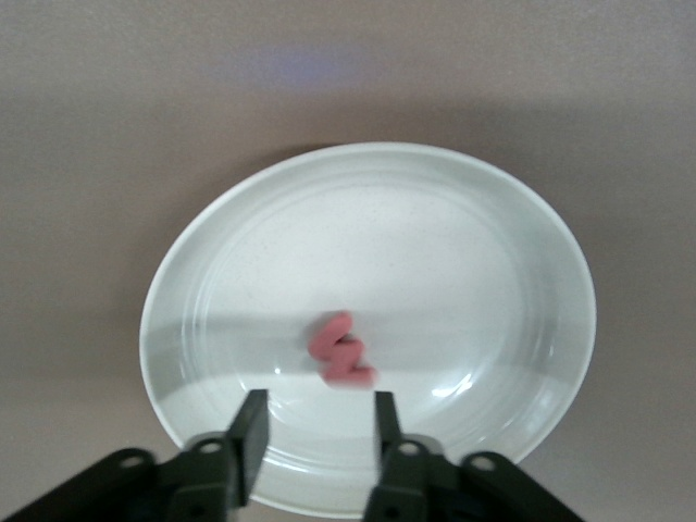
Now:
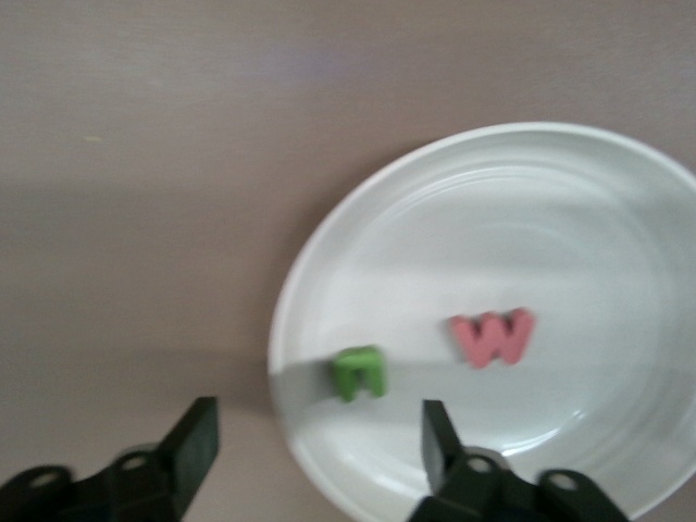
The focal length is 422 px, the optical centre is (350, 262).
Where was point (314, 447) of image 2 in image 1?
hidden
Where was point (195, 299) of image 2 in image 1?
[63, 312]
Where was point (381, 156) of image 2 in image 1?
[236, 164]
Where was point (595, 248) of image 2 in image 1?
[458, 250]
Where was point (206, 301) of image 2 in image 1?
[75, 314]
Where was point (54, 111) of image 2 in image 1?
out of view
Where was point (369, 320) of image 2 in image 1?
[242, 325]
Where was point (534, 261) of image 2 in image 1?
[400, 264]
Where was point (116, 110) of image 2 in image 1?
out of view
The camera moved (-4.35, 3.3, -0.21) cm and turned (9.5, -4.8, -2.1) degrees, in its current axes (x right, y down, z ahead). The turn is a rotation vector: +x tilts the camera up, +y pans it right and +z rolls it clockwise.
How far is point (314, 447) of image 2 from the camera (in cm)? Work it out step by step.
Match in image 1: hidden, so can't triangulate
Depth ≈ 19.3 cm
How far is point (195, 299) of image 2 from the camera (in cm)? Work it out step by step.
Match in image 1: (63, 312)
Lens distortion: small
With the camera's turn undone = (63, 312) rotated by (-9.5, 4.8, 2.1) degrees = (101, 371)
Parallax in x = 101 - 195 = -94 px
Pixels from centre = 101 - 350 = -249 px
Depth = (focal length × move right - pixels from centre × move ahead) / parallax = (422 × (-4.35) - (-249) × (-0.21)) / (-94) = (-1835.7 - 52.29) / (-94) = -1887.99 / (-94) = 20.1 cm
